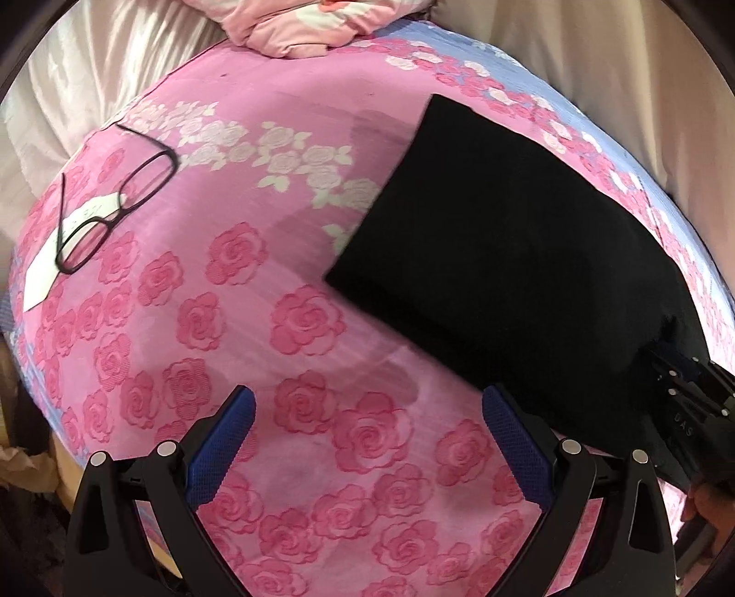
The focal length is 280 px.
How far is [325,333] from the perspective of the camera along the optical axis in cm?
13.3

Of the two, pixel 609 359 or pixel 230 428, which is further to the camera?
pixel 609 359

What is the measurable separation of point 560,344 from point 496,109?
0.807 feet

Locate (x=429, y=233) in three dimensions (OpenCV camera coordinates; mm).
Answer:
(29, -37, 136)

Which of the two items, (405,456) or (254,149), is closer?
(405,456)

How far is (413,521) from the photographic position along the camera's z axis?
4.32 inches

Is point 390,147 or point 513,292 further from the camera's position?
point 390,147

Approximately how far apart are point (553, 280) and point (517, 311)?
0.112ft

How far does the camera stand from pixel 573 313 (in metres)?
0.134

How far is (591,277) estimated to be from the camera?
0.457ft

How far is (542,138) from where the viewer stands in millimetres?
221

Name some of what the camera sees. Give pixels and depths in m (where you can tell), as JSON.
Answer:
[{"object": "pink rose-print bedspread", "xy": [276, 276], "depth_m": 0.139}, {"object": "white paper slip", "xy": [49, 261]}, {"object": "bundled pink quilt", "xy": [299, 23]}]

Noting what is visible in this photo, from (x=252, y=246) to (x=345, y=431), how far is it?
10.5 cm

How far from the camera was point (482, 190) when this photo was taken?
0.142 meters

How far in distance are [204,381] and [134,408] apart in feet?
0.166

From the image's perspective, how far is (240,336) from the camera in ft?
0.419

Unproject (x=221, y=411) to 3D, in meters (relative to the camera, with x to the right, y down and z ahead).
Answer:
(-0.054, 0.037, 0.089)

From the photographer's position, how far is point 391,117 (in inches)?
7.44
